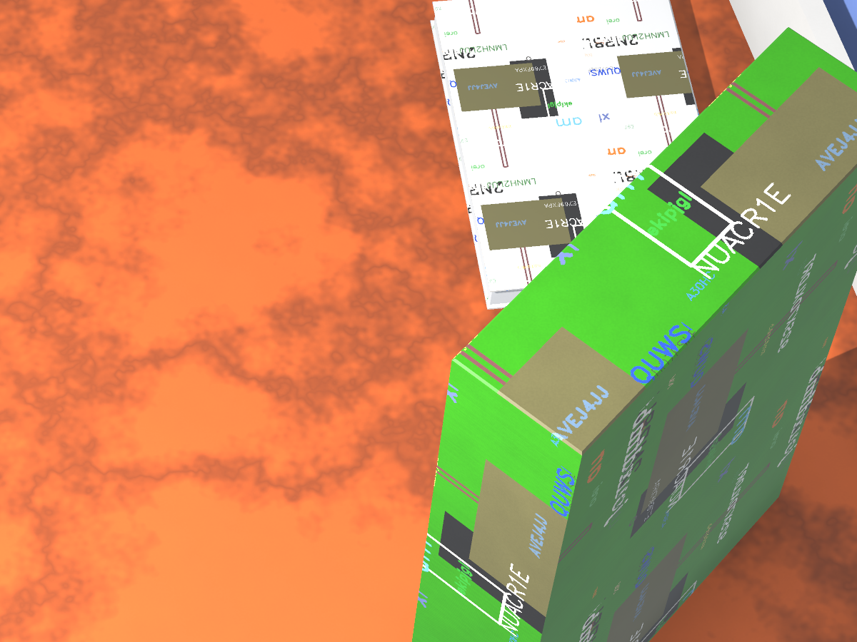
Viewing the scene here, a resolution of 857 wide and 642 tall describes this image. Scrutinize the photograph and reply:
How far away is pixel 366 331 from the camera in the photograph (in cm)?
132.3

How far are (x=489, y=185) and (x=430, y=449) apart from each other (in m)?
0.14

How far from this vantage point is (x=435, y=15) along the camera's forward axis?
4.618 ft

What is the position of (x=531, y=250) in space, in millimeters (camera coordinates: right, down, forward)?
(48, -33, 1335)

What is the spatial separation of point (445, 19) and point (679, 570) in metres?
0.34

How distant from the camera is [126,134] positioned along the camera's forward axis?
1375mm

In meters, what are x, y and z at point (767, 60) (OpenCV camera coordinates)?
(0.124, -0.095, 1.057)

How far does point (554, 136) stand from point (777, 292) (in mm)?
339

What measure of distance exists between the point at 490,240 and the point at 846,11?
0.20 meters

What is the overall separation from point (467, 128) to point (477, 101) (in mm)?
17

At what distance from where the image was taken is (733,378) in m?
1.07

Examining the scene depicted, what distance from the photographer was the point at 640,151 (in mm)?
1371

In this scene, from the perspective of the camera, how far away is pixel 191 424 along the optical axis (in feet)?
4.23

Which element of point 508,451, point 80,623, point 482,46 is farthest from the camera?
point 482,46

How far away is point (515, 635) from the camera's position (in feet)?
3.56

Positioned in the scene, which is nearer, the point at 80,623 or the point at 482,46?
the point at 80,623

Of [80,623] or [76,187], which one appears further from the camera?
[76,187]

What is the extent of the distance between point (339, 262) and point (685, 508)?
0.27m

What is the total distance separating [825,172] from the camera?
1031mm

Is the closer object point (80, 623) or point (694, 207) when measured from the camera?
point (694, 207)

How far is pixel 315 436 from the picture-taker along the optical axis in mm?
1291

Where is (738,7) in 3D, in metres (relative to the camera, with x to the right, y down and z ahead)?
(0.154, -0.156, 1.434)

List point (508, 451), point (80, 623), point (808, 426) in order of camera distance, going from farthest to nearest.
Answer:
point (808, 426) → point (80, 623) → point (508, 451)
